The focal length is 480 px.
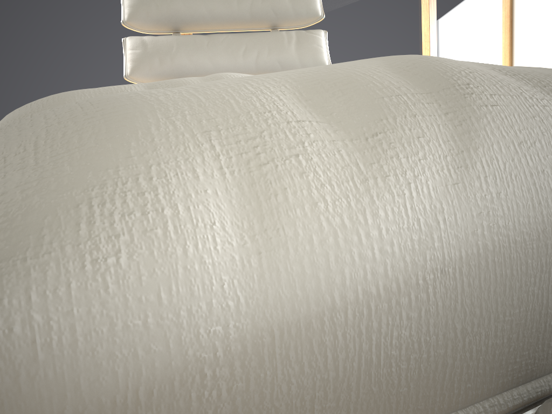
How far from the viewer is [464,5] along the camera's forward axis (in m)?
3.58

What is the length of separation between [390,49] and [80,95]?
3208mm

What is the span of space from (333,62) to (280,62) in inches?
68.3

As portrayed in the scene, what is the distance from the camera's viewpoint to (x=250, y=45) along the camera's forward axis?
129cm

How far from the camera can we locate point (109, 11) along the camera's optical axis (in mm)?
2204

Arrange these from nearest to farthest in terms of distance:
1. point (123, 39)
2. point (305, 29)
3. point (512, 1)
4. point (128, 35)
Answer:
point (123, 39) → point (128, 35) → point (305, 29) → point (512, 1)

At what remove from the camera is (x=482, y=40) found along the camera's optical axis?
12.2 feet

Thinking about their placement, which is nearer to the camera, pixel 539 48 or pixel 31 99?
pixel 31 99

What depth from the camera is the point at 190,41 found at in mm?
1268

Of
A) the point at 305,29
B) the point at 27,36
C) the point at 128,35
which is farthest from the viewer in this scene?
the point at 305,29

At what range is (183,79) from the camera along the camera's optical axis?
273 mm

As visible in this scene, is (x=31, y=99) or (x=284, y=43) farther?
(x=31, y=99)

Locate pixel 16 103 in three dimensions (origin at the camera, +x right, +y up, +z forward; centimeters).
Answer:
(-110, 38, 203)

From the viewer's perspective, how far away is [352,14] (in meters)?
2.99

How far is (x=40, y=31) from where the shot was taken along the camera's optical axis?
206 centimetres

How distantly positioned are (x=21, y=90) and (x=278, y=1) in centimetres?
131

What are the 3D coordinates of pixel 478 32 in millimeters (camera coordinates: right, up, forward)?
(1562, 1239, 3687)

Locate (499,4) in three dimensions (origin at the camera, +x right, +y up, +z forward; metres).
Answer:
(1.78, 1.50, 3.80)

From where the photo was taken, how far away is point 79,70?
2155mm

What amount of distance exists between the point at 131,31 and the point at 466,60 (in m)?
2.55

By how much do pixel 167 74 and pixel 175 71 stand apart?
0.02 metres

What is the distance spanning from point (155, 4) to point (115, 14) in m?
1.07

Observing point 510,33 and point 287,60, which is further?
point 510,33
